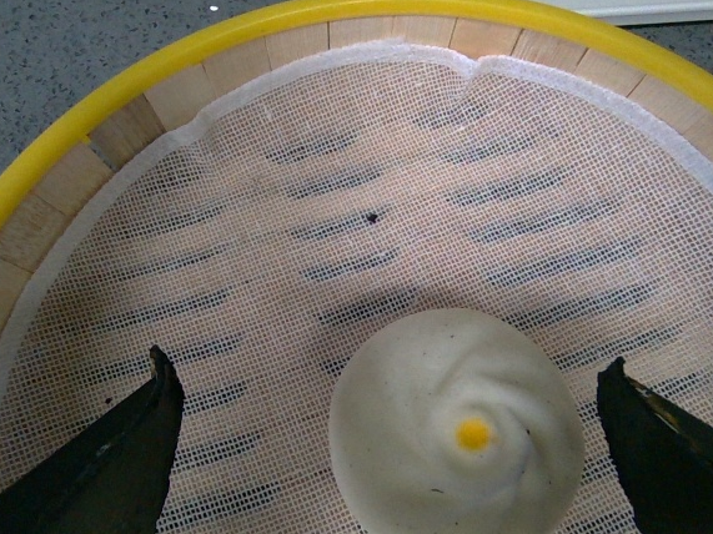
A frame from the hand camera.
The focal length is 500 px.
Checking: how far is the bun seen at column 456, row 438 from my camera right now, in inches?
3.7 inches
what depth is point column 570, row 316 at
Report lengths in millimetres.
138 millimetres
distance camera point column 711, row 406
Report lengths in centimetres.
13.0 centimetres
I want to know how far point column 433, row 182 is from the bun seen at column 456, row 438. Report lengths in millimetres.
80 millimetres
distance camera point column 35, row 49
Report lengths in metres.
0.202 metres
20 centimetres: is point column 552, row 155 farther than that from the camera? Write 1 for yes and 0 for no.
0
